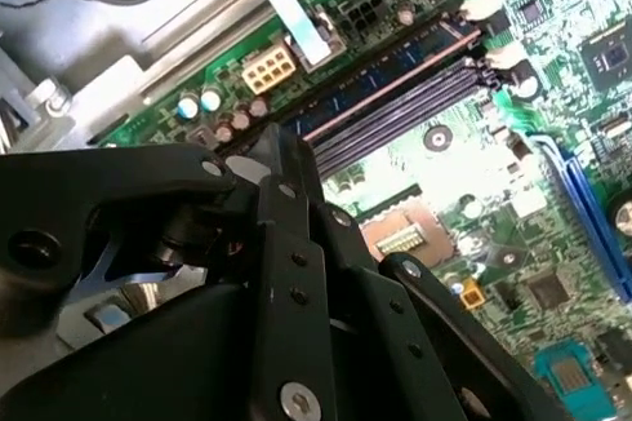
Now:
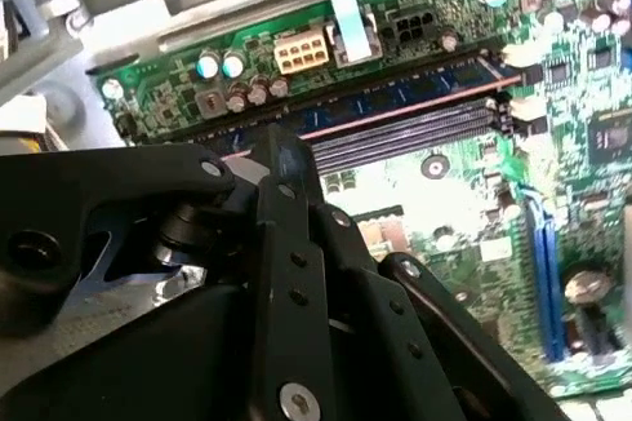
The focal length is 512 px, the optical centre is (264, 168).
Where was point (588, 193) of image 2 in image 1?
[606, 120]
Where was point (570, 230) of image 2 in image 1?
[601, 163]
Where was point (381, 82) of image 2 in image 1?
[353, 73]
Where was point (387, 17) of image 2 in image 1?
[341, 10]
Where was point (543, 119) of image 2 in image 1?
[525, 62]
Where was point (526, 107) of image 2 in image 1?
[505, 56]
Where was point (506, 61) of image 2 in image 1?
[467, 17]
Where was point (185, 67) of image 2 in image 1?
[170, 114]
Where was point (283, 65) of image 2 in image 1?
[255, 85]
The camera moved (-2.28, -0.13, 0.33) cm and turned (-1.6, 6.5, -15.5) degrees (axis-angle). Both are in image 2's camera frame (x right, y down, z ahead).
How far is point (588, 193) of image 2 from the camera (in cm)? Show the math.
In image 1: (606, 120)
Lens distortion: small
Corrected for the turn = (606, 120) rotated by (1.6, -6.5, 15.5) degrees = (530, 189)
Shift in x = 530 - 588 = -58 px
Pixels from centre = 530 - 264 = 266 px
Depth = (focal length · move right - pixels from centre · move ahead) / shift = (512 · (-2.28) - 266 · 0.33) / (-58) = (-1167.36 - 87.78) / (-58) = -1255.14 / (-58) = 21.6 cm
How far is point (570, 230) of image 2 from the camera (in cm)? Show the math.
In image 1: (601, 163)
Lens distortion: small
Corrected for the turn = (601, 163) rotated by (1.6, -6.5, 15.5) degrees = (515, 227)
Shift in x = 515 - 570 = -55 px
Pixels from centre = 515 - 264 = 251 px
Depth = (focal length · move right - pixels from centre · move ahead) / shift = (512 · (-2.28) - 251 · 0.33) / (-55) = (-1167.36 - 82.83) / (-55) = -1250.19 / (-55) = 22.7 cm
